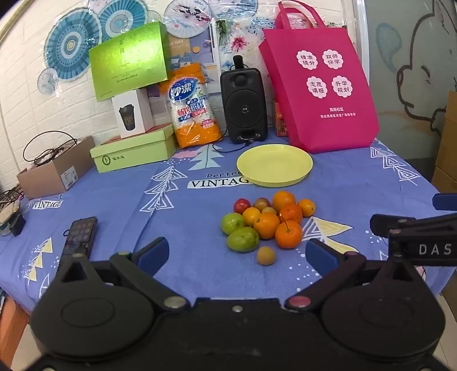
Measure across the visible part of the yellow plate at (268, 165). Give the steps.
Physical size ≈ 18.4 cm
Edge pixels: (237, 165), (312, 165)
Apparent size = 312 - 237 = 75 px
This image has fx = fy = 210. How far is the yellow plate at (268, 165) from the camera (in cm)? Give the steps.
Depth = focal length · physical size / apparent size = 210 · 18.4 / 75 = 51.5 cm
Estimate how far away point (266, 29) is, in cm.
52.6
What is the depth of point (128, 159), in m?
0.624
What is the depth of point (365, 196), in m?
0.376
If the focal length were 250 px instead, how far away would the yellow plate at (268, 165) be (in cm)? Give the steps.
Depth = focal length · physical size / apparent size = 250 · 18.4 / 75 = 61.3 cm
